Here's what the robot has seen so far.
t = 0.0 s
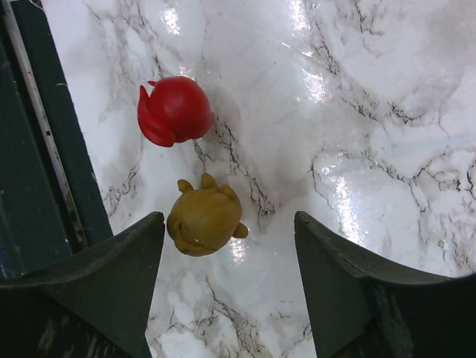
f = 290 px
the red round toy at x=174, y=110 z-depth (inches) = 5.6
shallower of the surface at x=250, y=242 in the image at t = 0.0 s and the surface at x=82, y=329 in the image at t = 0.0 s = surface at x=82, y=329 in the image at t = 0.0 s
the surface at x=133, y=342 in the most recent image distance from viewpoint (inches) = 4.1
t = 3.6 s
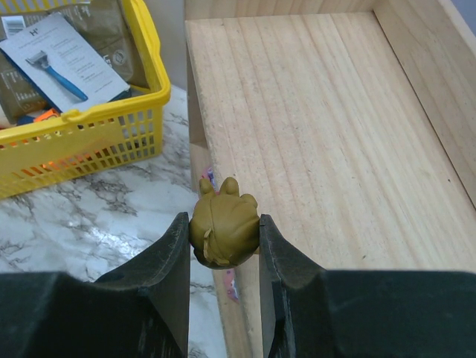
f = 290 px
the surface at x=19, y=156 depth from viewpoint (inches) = 18.1
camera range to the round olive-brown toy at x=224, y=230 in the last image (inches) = 5.0
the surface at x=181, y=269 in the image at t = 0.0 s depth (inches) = 8.2
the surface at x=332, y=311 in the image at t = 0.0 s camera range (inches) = 3.4
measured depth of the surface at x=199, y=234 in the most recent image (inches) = 5.0
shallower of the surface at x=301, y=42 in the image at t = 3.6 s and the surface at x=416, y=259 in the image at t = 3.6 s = surface at x=416, y=259 in the image at t = 3.6 s
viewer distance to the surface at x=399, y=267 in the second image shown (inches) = 7.5
